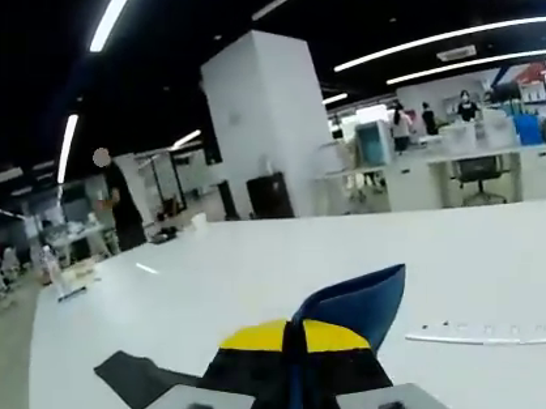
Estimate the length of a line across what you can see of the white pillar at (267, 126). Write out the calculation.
Real size ≈ 144.3 cm
Edges: (217, 140), (326, 110)
Size in pixels = √((326 − 217)² + (140 − 110)²) = 113 px
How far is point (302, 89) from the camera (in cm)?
320.5
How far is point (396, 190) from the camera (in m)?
2.230
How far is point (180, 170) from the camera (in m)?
5.460
